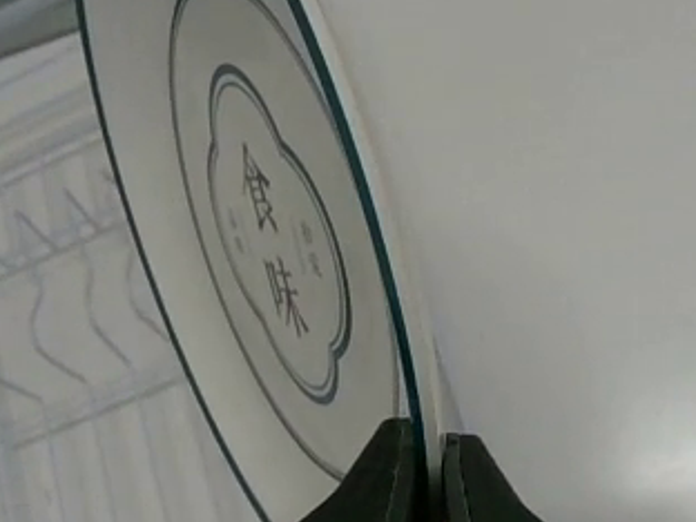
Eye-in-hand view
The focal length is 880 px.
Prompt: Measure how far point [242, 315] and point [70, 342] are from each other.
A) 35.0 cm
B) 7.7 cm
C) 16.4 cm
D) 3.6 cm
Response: A

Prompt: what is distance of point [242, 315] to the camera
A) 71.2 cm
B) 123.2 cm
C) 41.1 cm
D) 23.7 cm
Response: D

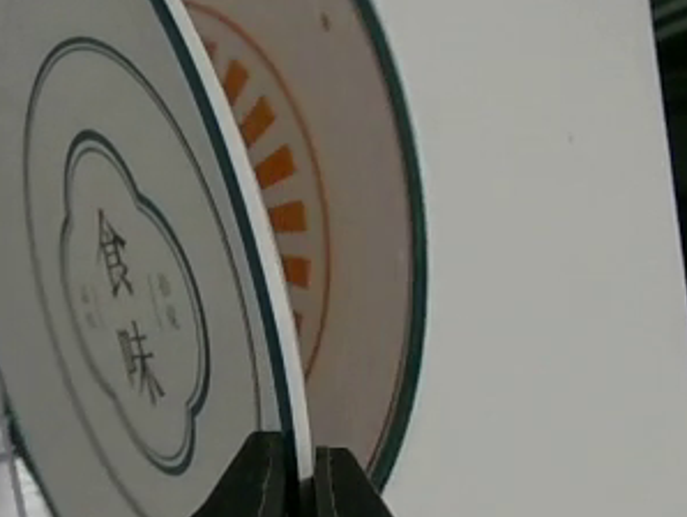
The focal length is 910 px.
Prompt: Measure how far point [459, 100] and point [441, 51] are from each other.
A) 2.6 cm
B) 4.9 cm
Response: A

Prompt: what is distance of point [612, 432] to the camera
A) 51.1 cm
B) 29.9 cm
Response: A

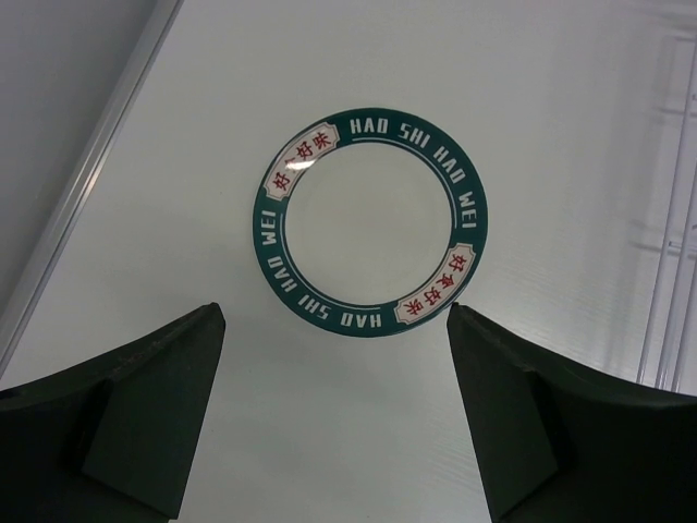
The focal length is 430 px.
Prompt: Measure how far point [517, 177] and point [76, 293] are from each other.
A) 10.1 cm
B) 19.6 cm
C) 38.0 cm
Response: C

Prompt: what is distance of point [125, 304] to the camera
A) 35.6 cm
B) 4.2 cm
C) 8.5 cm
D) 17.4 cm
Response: A

